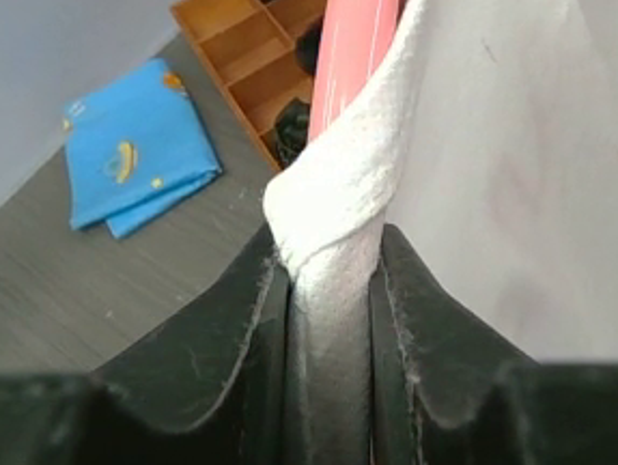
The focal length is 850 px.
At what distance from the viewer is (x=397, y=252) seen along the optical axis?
4.81 inches

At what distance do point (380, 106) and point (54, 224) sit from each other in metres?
0.810

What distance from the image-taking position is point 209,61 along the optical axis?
0.905m

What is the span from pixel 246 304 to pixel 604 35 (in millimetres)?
226

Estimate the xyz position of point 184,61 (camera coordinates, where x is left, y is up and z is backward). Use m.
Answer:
(0.144, 0.198, -0.967)

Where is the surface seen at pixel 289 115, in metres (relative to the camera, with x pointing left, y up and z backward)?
(0.017, 0.107, -0.766)

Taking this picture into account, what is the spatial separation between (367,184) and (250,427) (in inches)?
1.98

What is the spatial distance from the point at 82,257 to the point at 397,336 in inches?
31.15

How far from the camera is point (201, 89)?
932mm

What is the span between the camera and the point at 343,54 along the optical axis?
12.4 centimetres

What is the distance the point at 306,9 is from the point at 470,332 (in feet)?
2.765

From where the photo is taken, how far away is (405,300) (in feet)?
0.340

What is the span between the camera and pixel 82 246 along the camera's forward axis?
33.71 inches

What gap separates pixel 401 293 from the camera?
0.106m

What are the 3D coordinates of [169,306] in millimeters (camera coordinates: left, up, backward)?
(126, -65, -782)

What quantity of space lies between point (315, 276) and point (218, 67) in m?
0.821

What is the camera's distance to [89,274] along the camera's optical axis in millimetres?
833

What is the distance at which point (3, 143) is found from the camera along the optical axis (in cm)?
96.8
